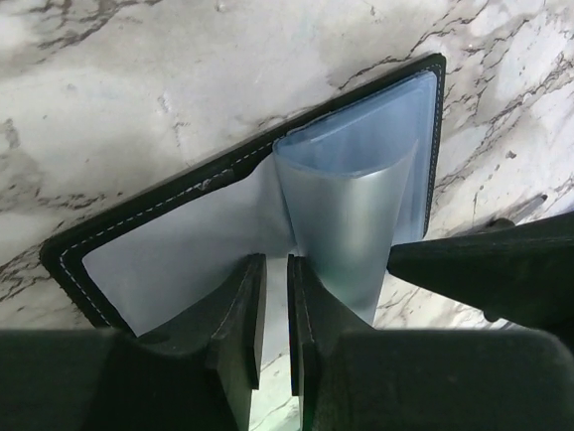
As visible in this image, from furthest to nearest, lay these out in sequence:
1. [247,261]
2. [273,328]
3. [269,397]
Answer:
[269,397], [273,328], [247,261]

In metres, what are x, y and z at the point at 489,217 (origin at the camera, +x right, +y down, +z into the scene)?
(0.147, 0.002, 0.279)

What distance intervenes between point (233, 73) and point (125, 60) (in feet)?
0.10

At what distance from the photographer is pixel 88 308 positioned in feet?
0.39

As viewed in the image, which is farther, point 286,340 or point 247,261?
point 286,340

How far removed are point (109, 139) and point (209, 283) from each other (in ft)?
0.20

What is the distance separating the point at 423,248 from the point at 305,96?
72mm

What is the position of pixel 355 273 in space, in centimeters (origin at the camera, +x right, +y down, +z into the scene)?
(2.5, 2.1, 14.4)

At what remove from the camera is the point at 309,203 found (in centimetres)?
12.9

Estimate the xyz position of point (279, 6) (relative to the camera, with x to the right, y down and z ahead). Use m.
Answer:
(-0.002, -0.060, 0.111)

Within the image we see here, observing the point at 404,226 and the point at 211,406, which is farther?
the point at 404,226

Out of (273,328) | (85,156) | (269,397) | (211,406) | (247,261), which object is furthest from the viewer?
(269,397)

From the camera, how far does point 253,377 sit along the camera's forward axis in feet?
0.37

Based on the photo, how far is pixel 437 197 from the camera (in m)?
0.22

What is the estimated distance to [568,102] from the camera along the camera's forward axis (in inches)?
10.50

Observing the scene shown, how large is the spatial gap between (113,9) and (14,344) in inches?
3.21

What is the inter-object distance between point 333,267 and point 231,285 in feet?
0.15

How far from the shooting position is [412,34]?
5.77 inches

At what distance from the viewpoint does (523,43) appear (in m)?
0.20

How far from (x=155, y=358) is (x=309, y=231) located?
100mm

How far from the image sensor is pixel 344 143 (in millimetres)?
140

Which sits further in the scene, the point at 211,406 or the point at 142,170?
the point at 142,170

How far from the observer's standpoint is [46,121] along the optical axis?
91mm
